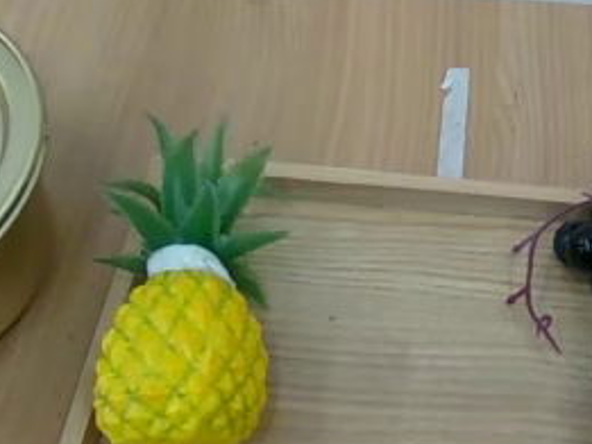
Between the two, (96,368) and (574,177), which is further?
(574,177)

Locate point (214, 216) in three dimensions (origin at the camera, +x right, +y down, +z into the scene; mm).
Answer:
(-29, -1, 339)

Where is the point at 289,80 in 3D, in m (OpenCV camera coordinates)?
(-0.002, -0.071, 0.463)

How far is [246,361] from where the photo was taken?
310mm

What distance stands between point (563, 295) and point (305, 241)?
0.375 feet

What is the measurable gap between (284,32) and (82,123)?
0.368 feet

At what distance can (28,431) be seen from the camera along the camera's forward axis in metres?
0.364

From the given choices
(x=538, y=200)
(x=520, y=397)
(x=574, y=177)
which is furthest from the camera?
(x=574, y=177)

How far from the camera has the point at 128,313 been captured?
0.317m

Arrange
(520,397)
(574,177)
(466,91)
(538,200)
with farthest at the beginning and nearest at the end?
(466,91)
(574,177)
(538,200)
(520,397)

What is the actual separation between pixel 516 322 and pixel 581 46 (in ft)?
0.588

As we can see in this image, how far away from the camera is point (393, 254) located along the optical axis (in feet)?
1.256

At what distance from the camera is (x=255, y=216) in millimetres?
403

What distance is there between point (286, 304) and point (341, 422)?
0.059 meters

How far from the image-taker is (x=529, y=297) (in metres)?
0.350

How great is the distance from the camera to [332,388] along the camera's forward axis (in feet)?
1.146

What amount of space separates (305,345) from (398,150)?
0.117 metres

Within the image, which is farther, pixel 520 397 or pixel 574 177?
pixel 574 177

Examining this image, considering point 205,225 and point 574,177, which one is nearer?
point 205,225

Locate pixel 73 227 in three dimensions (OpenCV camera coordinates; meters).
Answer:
(-0.097, 0.004, 0.422)

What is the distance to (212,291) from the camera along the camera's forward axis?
319mm

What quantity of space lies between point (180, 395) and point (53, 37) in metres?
0.267

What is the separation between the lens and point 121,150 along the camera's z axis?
44.6 centimetres
